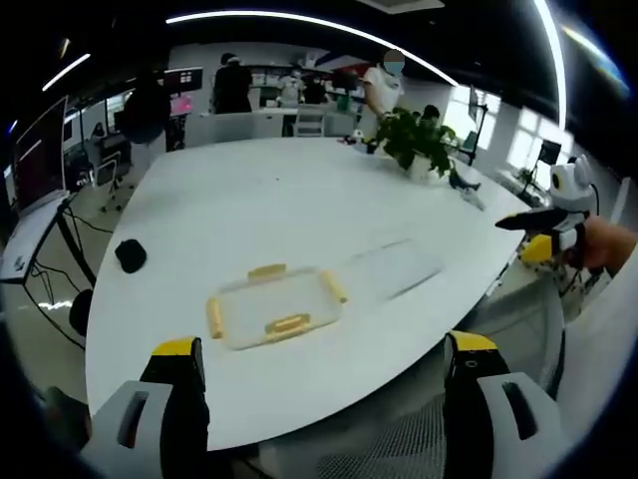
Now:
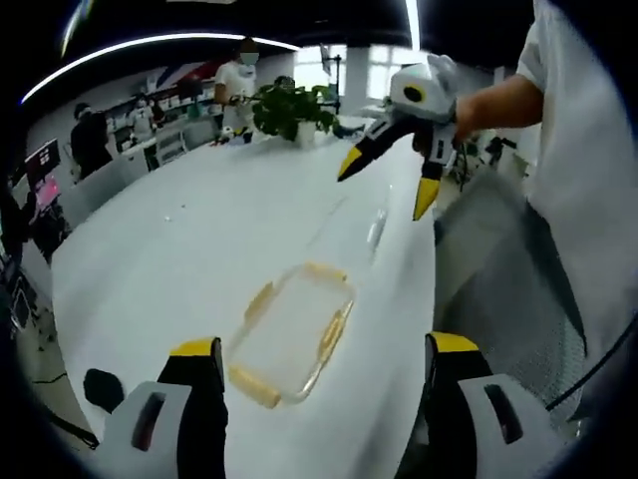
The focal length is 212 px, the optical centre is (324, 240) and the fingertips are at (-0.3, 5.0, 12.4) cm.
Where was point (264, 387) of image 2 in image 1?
[217, 323]
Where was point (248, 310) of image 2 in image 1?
[252, 272]
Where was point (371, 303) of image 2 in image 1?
[347, 333]
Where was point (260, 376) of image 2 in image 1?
[222, 316]
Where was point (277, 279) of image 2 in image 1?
[294, 267]
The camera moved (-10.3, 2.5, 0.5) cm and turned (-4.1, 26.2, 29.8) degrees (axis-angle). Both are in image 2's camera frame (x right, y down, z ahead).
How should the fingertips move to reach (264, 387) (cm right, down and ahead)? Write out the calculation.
Same point in image 1: (217, 323)
Lens distortion: noticeable, but triangulation still works here
With the camera's turn undone = (217, 323) rotated by (4.1, -26.2, -29.8) degrees = (145, 417)
Parallax in x = 145 - 264 = -119 px
Pixels from centre = 145 - 324 = -179 px
Depth = (focal length · move right - pixels from centre · move ahead) / parallax = (212 · (-10.3) - (-179) · 0.5) / (-119) = (-2183.6 - (-89.5)) / (-119) = -2094.1 / (-119) = 17.6 cm
Right of the camera ≈ -6.2 cm
Down from the camera ≈ 15.3 cm
Offset = (right, down, depth) - fingertips = (-6.2, 15.3, 17.6) - (-0.3, 5.0, 12.4) = (-5.9, 10.3, 5.2) cm
Between the fingers? no
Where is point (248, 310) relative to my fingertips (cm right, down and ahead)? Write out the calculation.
Same point in image 1: (252, 272)
Lens distortion: small
With the camera's turn undone = (252, 272) rotated by (4.1, -26.2, -29.8) degrees = (154, 334)
Parallax in x = 154 - 248 = -94 px
Pixels from centre = 154 - 324 = -170 px
Depth = (focal length · move right - pixels from centre · move ahead) / parallax = (212 · (-10.3) - (-170) · 0.5) / (-94) = (-2183.6 - (-85)) / (-94) = -2098.6 / (-94) = 22.3 cm
Right of the camera ≈ -8.7 cm
Down from the camera ≈ 8.0 cm
Offset = (right, down, depth) - fingertips = (-8.7, 8.0, 22.3) - (-0.3, 5.0, 12.4) = (-8.4, 3.0, 9.9) cm
Between the fingers? no
